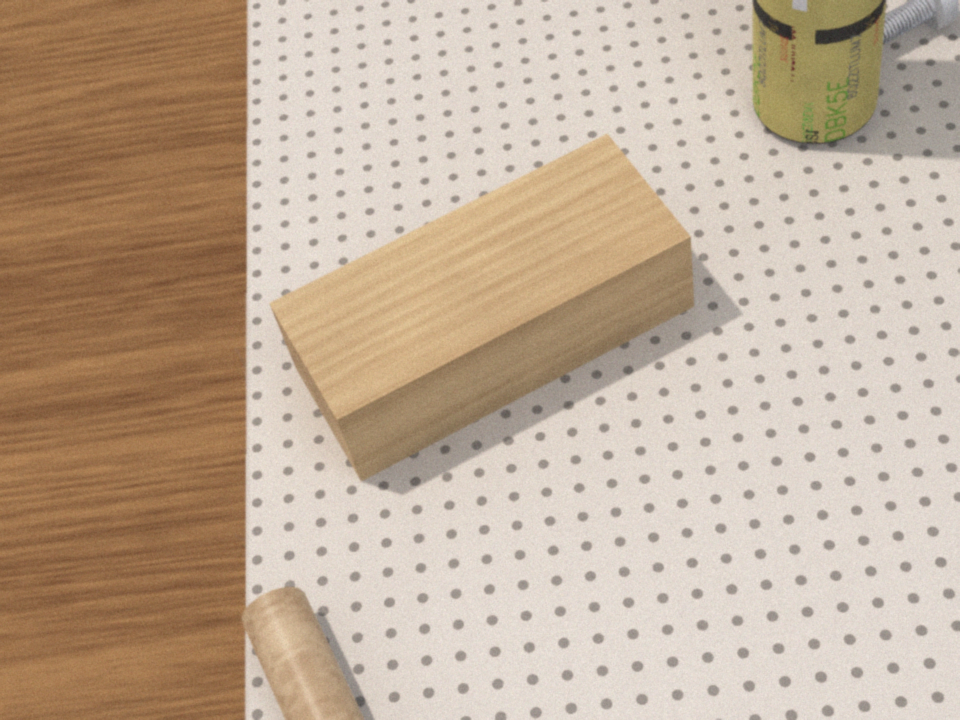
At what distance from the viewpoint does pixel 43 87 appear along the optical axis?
183.3 cm

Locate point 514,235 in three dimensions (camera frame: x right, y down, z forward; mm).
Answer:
(13, -48, 651)

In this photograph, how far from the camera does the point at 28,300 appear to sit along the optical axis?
166.8 cm

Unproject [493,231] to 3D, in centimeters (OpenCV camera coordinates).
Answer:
(0.5, -5.0, 65.4)

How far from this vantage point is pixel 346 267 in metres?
0.654

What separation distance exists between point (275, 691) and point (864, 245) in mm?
296

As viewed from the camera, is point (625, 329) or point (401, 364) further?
point (625, 329)

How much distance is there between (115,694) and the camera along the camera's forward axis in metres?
1.416

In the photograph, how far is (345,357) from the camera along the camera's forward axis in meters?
0.630

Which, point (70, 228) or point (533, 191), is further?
point (70, 228)

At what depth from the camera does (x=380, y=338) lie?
63.2cm

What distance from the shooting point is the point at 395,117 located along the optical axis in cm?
75.7

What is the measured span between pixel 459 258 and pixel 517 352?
44mm

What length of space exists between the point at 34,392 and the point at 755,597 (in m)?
1.131

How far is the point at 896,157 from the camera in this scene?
706mm

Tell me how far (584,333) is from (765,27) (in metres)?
0.144

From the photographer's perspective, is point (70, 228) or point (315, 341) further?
point (70, 228)

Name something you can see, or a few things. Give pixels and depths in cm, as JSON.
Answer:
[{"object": "block", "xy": [486, 304], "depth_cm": 63.5}]
